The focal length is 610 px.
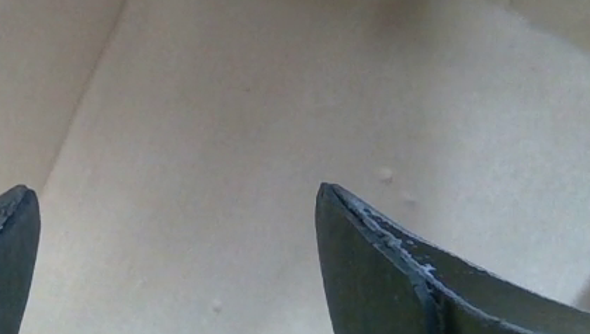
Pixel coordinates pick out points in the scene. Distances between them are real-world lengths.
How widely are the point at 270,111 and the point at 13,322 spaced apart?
0.10 metres

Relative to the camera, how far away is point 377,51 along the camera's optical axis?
18.8 centimetres

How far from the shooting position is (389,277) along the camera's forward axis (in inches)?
4.07

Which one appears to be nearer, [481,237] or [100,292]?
[481,237]

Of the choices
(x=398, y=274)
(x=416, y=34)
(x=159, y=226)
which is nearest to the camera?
(x=398, y=274)

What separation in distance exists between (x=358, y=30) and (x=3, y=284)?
125 millimetres

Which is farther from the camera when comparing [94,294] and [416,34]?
[94,294]

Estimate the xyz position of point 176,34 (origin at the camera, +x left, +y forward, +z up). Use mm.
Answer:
(40, 197, 44)

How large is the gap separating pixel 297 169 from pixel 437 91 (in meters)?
0.05

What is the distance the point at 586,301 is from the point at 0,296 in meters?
0.16

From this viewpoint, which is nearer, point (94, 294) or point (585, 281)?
point (585, 281)

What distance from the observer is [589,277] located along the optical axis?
0.19 metres

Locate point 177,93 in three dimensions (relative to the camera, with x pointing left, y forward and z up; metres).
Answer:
(0.040, 0.200, 0.025)

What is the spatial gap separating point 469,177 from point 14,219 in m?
0.13

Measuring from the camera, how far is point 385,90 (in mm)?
190

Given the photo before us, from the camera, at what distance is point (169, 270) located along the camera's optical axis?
0.687ft

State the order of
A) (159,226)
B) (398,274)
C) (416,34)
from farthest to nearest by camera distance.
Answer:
(159,226) > (416,34) > (398,274)

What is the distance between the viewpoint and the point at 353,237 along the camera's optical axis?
4.87 inches

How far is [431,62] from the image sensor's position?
186 millimetres

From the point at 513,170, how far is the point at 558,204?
15 mm

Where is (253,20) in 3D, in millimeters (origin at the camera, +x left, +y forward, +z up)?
(14, 193, 47)

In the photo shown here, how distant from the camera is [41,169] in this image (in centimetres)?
20.5

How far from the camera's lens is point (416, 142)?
191 mm
